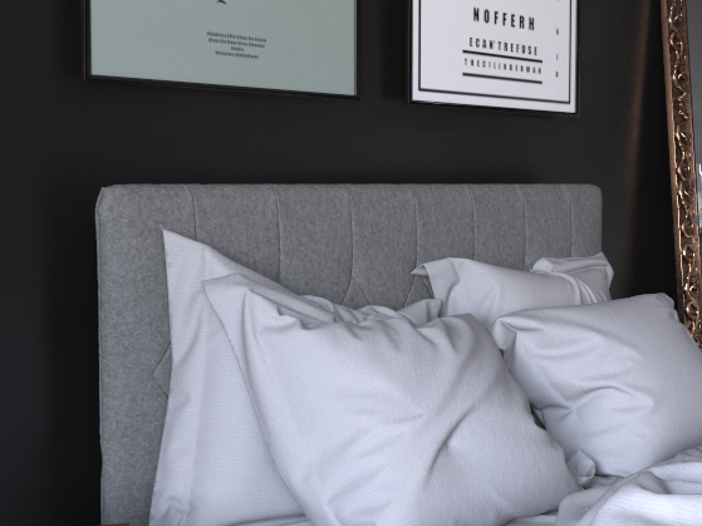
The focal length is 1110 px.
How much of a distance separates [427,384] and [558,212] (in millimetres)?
1280

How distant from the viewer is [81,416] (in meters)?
2.52

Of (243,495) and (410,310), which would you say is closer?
(243,495)

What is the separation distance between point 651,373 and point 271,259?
96cm

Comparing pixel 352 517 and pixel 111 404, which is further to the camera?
pixel 111 404

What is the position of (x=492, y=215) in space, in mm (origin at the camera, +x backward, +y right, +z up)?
(-3159, 405, 136)

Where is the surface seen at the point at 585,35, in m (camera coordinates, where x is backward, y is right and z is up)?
(-3.68, 0.79, 0.77)

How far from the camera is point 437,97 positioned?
3.14 metres

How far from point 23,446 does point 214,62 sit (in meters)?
0.95

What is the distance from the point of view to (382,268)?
286cm

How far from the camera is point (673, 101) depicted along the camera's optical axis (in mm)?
3926

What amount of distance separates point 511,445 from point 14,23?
1.34 m

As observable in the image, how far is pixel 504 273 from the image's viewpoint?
2.97m

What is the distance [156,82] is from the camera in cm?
253

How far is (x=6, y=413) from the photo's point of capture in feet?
7.88

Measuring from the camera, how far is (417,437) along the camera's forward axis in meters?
2.16

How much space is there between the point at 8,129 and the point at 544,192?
1615 millimetres

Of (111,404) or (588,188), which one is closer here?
(111,404)

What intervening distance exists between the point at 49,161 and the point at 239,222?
1.40 ft

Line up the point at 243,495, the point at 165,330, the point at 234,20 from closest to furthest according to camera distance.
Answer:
the point at 243,495, the point at 165,330, the point at 234,20

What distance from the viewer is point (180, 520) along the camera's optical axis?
228 centimetres

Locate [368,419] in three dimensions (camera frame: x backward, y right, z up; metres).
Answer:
(-2.17, 0.04, -0.30)

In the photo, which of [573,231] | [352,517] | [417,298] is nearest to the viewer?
[352,517]
